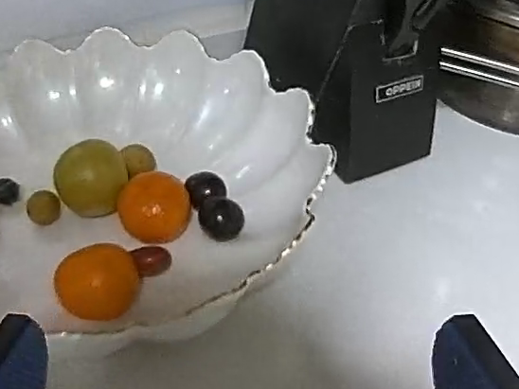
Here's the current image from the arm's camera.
Panning which way, left or right, would be a mistake if you want the green fruit located at x=91, y=177 centred in the shot?
=> Right.
If the green fruit located at x=91, y=177 must end up exactly halfway across the photo, which way does it travel, right or left?
=> Right.
